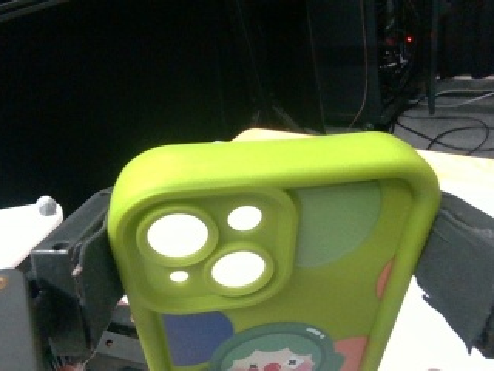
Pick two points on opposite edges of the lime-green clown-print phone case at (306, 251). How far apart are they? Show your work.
Actual size ≈ 7.3 cm
Opposite edges: (113, 251), (420, 251)
Size in pixels = 420 - 113 = 307 px
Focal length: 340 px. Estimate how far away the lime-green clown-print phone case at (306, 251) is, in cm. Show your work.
Distance = focal length × actual size / size in pixels = 340 × 7.3 / 307 = 8.1 cm
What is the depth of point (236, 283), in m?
0.081
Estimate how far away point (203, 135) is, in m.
1.462
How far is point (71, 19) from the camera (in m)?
0.973
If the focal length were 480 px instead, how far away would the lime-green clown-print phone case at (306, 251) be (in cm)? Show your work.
Distance = focal length × actual size / size in pixels = 480 × 7.3 / 307 = 11.4 cm
